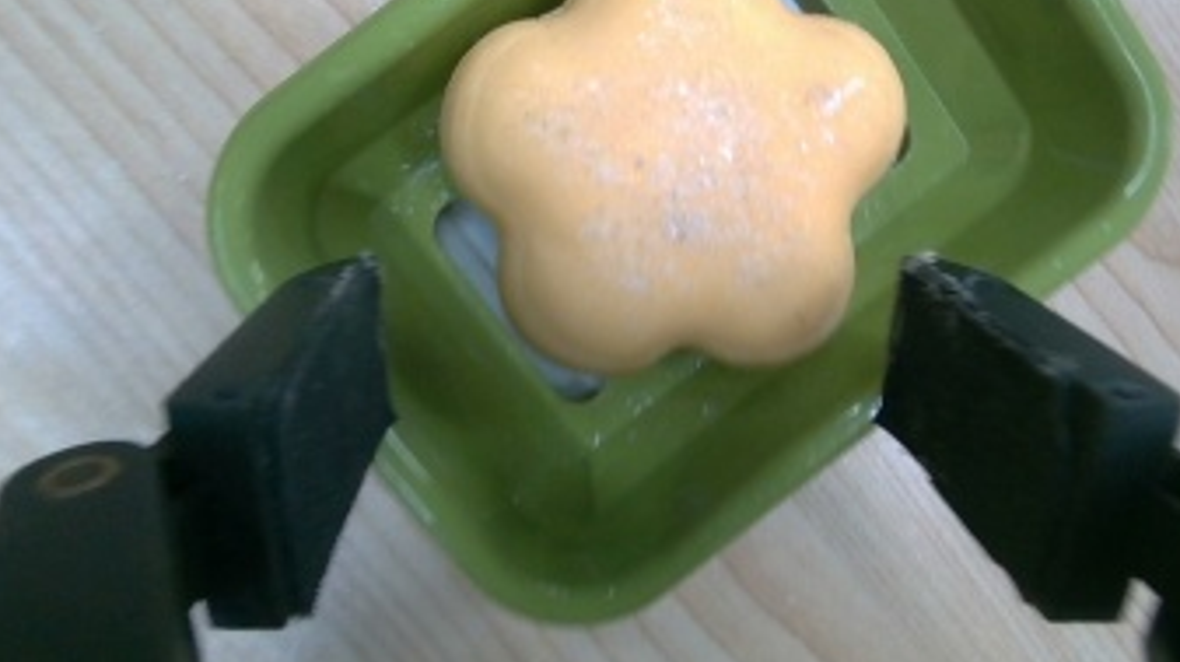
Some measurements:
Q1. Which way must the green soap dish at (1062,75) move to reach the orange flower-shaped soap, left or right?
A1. left

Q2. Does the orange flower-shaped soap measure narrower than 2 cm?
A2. no

